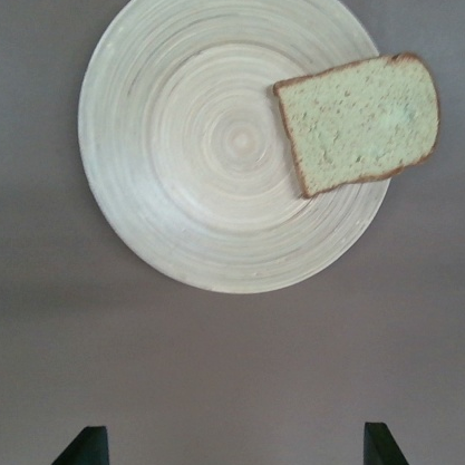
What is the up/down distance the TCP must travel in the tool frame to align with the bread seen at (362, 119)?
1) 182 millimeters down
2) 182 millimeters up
2

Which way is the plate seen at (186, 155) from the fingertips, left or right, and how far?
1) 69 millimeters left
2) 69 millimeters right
1

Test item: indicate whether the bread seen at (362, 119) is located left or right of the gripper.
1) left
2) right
2

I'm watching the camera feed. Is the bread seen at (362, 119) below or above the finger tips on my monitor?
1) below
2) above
2

